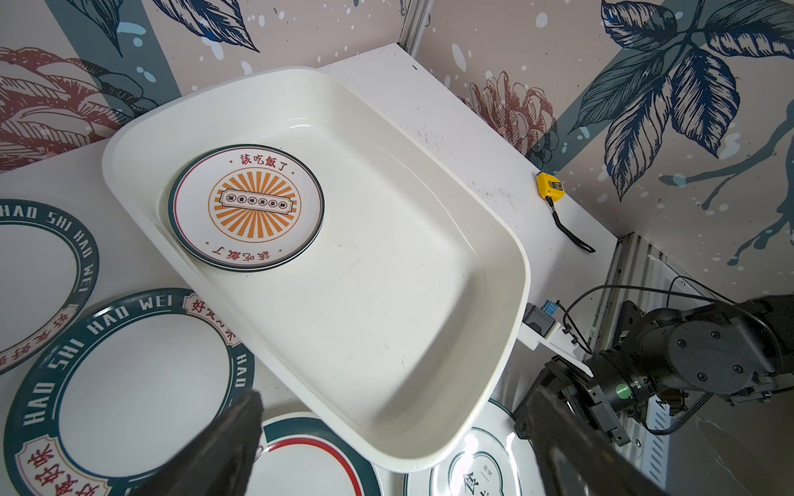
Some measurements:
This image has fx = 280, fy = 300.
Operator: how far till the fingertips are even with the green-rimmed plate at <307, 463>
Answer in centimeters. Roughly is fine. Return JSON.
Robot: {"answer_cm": 9}
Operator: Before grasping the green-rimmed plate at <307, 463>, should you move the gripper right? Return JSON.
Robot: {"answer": false}
